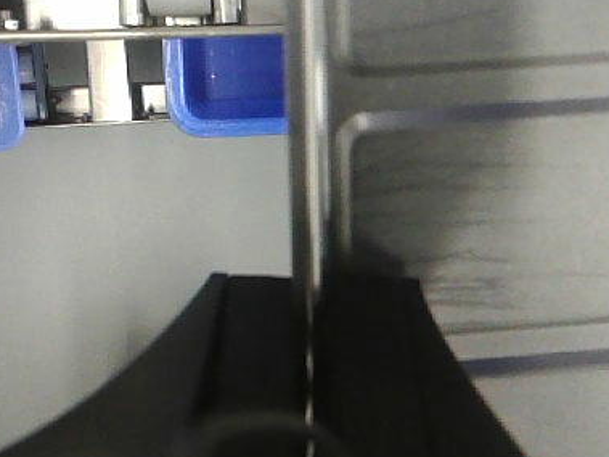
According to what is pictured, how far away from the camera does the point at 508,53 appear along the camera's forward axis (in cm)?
12.0

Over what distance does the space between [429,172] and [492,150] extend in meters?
0.01

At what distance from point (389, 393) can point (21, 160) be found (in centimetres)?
90.1

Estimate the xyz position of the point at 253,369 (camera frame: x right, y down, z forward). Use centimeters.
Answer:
(-0.6, 1.6, 9.4)

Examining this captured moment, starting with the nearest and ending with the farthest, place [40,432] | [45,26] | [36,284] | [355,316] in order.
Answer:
[40,432] < [355,316] < [45,26] < [36,284]

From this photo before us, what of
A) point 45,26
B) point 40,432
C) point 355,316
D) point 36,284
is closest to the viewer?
point 40,432

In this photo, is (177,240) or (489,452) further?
(177,240)

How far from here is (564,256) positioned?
133mm

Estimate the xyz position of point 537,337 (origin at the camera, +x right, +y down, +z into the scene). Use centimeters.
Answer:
(4.0, 1.8, 13.8)

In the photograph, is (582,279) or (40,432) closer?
(40,432)

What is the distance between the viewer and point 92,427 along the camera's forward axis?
0.246 ft

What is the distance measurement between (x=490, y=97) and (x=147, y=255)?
84.9 centimetres

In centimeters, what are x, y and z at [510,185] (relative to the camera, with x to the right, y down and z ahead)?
(3.3, -0.7, 12.8)

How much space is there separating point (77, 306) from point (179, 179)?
0.19 m

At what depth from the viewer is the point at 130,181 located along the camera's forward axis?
3.072ft

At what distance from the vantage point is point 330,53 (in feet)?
0.38

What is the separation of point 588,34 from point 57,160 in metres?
0.86

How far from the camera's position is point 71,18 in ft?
0.86

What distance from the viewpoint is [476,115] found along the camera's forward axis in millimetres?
123

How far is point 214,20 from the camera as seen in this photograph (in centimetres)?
25.5

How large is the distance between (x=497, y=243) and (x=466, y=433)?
0.06m

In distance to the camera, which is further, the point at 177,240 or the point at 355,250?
the point at 177,240

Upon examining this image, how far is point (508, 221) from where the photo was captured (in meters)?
0.13
